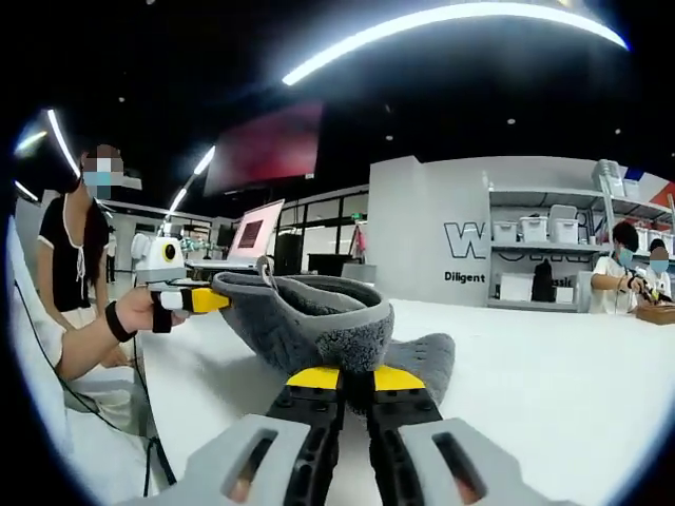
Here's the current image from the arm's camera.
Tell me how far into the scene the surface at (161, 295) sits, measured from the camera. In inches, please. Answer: 7.8 in
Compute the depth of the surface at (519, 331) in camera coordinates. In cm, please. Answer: 45.1 cm
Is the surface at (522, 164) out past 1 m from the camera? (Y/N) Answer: Y
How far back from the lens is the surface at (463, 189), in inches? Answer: 99.6 in
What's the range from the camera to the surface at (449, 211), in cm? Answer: 263.1 cm
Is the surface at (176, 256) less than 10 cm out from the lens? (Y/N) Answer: N
